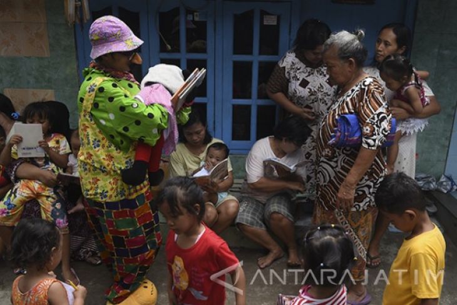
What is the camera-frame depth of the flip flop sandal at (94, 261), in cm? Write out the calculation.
Edge pixels: (85, 260), (101, 260)
Physical size parallel to the image plane ≈ 12.8 cm
Size in pixels = 101 - 85 = 16 px
Focal length ≈ 430 px
Distance = focal length * physical size / size in pixels = 430 * 12.8 / 16 = 344.0 cm
